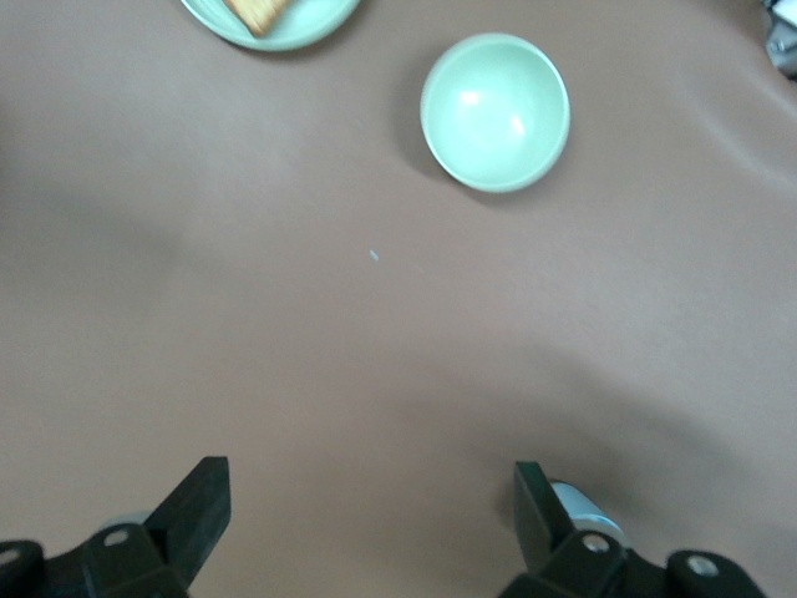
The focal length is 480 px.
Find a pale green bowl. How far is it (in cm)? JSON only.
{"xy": [495, 112], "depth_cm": 47.7}
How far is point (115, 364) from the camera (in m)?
0.52
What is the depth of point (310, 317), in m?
0.52
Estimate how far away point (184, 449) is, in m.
0.53
